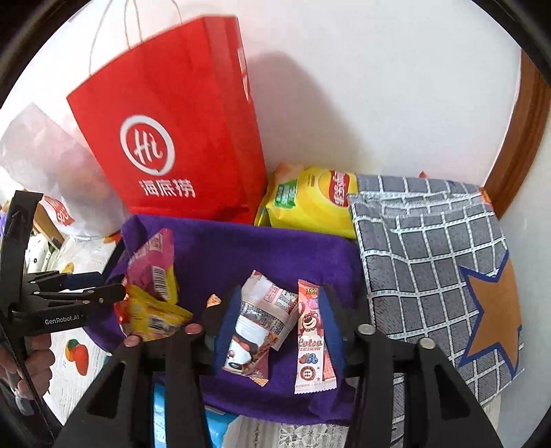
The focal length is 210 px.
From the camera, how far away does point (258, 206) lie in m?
0.29

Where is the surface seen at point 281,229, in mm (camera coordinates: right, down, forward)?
(2, -6, 259)

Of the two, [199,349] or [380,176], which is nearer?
[199,349]

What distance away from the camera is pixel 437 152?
268 millimetres

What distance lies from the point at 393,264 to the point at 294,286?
114 mm

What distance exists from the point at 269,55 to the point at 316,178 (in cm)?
18.8

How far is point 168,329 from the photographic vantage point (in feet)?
0.59

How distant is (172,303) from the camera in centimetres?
19.4

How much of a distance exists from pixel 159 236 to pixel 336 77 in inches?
12.25

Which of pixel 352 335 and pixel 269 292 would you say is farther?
pixel 269 292

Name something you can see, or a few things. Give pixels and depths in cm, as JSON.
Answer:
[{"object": "Lotso bar", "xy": [311, 339], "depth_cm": 17.6}]

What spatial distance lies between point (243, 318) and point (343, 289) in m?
0.11

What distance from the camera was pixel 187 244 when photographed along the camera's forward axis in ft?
0.94

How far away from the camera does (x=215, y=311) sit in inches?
3.50

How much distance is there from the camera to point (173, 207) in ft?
0.89

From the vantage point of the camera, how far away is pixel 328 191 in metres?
0.28

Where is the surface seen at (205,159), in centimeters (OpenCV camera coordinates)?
(-7.7, -7.7, 20.0)
